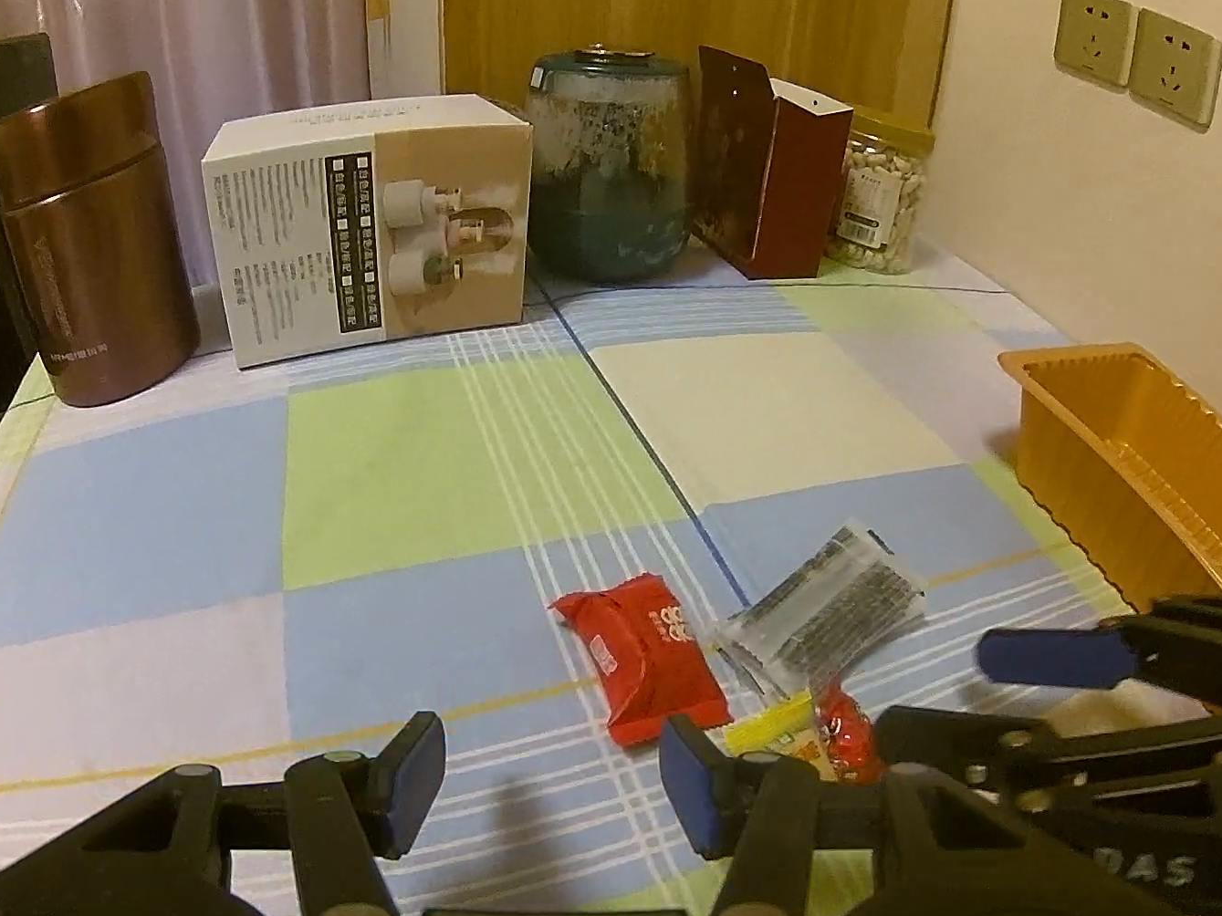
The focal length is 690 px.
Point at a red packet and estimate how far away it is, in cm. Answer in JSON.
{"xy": [642, 644], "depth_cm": 22.0}
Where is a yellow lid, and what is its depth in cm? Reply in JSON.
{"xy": [910, 138], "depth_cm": 41.6}
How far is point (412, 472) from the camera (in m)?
0.308
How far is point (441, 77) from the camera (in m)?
0.406
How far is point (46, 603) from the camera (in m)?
0.242
